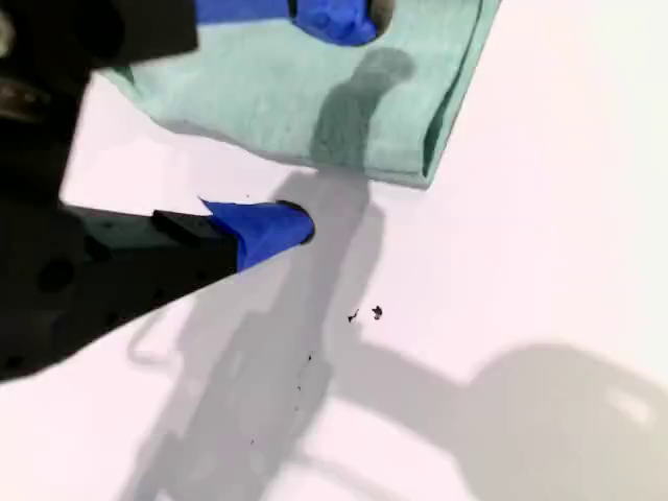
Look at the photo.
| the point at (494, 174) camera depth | 0.117 m |
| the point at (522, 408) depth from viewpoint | 0.103 m |
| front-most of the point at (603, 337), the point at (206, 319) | the point at (603, 337) |
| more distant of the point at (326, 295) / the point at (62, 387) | the point at (62, 387) |
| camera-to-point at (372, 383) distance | 0.120 m |
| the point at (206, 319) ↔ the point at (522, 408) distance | 0.104 m |
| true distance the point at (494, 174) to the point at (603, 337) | 0.049 m |
